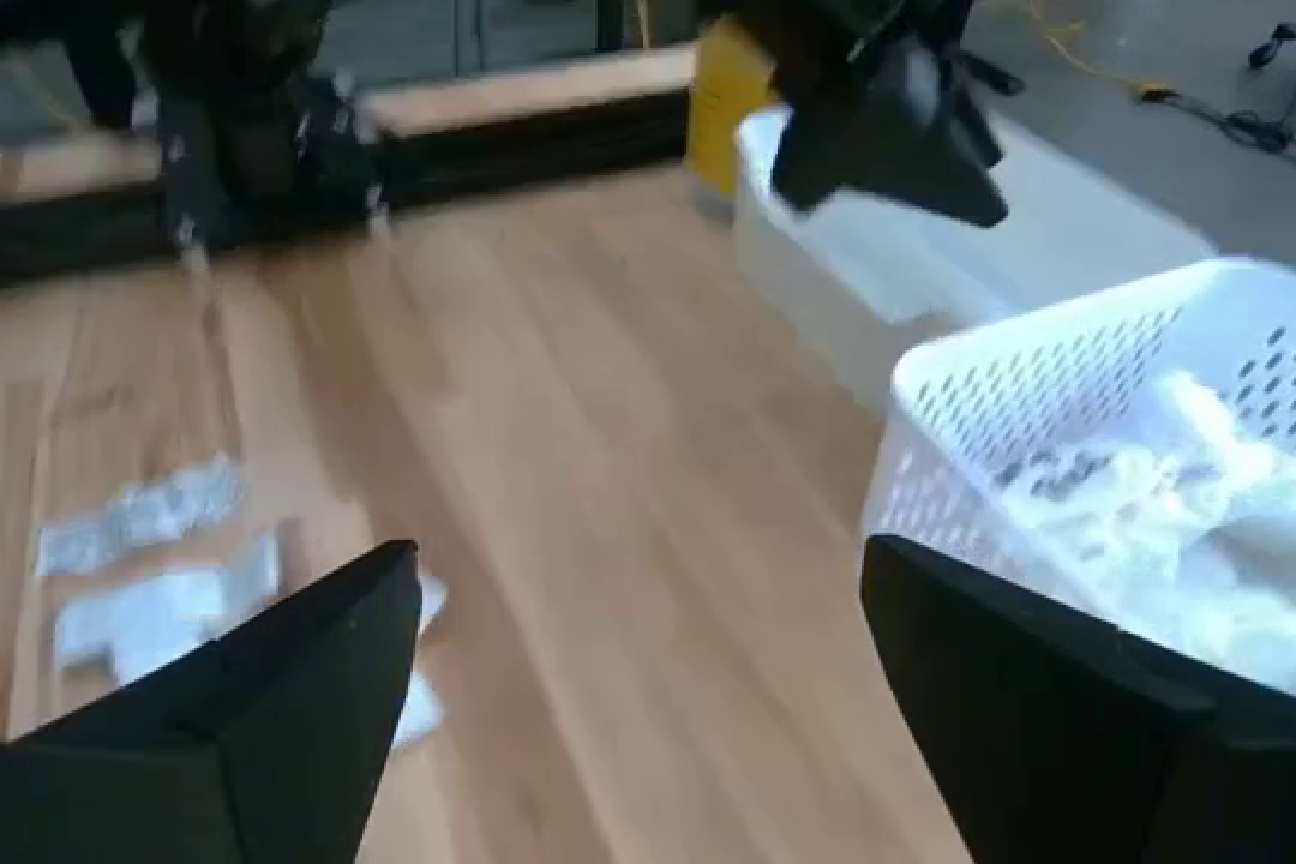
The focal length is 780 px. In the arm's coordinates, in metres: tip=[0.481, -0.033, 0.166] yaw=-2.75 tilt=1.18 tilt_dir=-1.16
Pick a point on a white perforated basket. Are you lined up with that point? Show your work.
White perforated basket: at (1016, 385)
Spot straight below the gripper: below the picture
Gap right in the picture ≈ 0.155 m
Gap up in the picture ≈ 0.169 m
Picture right, in the arm's axes = (cos(yaw), sin(yaw)) = (cos(-2.75), sin(-2.75)) = (-0.924, -0.382)
Picture up, in the arm's axes = (-sin(yaw), cos(yaw)) = (0.382, -0.924)
Move = gap right × picture right + gap up × picture up = 0.155 × (-0.924, -0.382) + 0.169 × (0.382, -0.924) = (-0.079, -0.215) m
Target = tip + move = (0.481, -0.033) + (-0.079, -0.215) = (0.402, -0.248) m
Length of the move = √((-0.079)² + (-0.215)²) = 0.229 m
Lined up (within 0.02 m)? 0.229 ≥ 0.02, so no
